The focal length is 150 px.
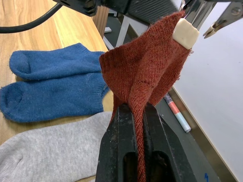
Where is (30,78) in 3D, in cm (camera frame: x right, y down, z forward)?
(-15.0, -2.1, 24.3)

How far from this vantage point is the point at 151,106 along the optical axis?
0.079m

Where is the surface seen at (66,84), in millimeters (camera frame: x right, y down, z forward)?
(-101, -13, 272)

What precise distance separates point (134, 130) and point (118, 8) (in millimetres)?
100

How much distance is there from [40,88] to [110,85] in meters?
0.188

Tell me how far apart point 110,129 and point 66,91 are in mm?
220

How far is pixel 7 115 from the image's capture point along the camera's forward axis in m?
0.203

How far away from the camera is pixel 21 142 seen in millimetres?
188

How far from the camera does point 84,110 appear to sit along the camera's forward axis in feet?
0.825

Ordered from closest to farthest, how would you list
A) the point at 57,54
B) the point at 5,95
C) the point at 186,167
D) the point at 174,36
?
the point at 186,167
the point at 174,36
the point at 5,95
the point at 57,54

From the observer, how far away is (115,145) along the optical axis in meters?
0.060

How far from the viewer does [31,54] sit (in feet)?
0.908

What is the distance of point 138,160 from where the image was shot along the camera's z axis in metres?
0.062

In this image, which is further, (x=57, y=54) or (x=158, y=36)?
(x=57, y=54)

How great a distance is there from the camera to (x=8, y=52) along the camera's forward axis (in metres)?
0.287

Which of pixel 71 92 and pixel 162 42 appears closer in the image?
pixel 162 42

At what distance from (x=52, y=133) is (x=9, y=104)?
7.6 cm

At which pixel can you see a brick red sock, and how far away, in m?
[148,64], 0.089 m
